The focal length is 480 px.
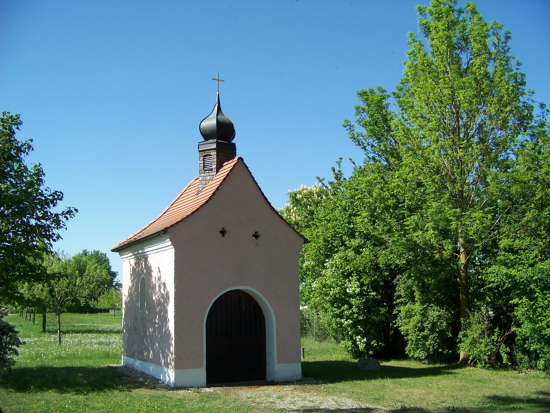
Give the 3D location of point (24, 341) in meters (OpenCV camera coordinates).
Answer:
(-13.55, 7.26, 25.83)

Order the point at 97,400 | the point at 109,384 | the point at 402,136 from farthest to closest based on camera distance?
the point at 402,136 > the point at 109,384 > the point at 97,400

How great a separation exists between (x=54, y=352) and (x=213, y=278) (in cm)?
1103

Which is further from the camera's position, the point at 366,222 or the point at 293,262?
the point at 366,222

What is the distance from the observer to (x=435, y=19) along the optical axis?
755 inches

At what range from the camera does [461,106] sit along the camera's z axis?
16922mm

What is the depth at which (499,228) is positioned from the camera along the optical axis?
16.3 meters

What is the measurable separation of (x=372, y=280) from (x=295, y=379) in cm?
757

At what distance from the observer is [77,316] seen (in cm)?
6178

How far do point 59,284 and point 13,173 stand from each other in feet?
42.3

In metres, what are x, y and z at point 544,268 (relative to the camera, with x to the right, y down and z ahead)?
(7.84, 1.80, 13.91)

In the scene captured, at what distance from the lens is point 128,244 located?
15.6m

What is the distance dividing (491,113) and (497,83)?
40.8 inches

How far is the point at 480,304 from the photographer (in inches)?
663

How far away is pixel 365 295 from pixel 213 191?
9080 millimetres

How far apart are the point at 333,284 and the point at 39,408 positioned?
1251 centimetres

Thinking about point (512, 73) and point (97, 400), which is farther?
point (512, 73)

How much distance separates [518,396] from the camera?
476 inches

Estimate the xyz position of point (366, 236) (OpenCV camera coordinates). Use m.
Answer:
(3.85, 1.25, 20.03)

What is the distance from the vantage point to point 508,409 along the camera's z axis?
1051 cm

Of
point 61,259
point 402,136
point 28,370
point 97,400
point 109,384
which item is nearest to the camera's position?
point 97,400

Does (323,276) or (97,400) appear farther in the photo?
(323,276)

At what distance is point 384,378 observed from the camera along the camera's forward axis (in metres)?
14.5
